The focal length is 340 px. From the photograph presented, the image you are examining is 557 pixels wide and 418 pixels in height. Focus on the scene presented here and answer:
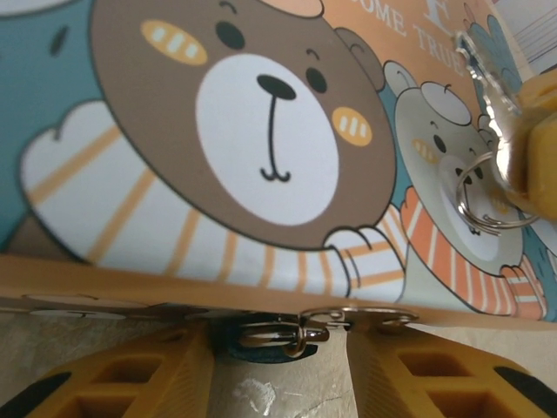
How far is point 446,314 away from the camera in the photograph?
6.1 centimetres

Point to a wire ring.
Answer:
(481,196)

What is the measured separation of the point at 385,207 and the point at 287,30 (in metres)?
0.035

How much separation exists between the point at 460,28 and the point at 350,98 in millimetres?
74

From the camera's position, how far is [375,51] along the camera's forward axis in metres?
0.074

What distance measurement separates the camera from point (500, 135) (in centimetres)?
6.1

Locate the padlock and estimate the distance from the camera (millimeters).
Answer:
(265, 341), 83 millimeters

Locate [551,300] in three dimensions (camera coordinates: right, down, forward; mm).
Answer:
(61, 20, 74)

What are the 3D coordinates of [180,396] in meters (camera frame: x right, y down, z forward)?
(-0.018, 0.036, 0.066)

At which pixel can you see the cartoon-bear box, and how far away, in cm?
[261,131], 4.9 cm

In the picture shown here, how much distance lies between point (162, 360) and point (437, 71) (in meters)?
0.095

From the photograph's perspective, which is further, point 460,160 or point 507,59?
point 507,59

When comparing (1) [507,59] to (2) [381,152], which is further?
(1) [507,59]

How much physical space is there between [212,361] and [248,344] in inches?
0.61

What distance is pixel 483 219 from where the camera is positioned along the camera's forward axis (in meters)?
0.074

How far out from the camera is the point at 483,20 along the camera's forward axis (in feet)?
0.407

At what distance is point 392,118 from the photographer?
68mm

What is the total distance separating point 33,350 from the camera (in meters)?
0.081

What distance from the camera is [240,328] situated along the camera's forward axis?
0.284 ft

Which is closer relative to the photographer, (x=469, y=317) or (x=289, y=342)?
(x=469, y=317)
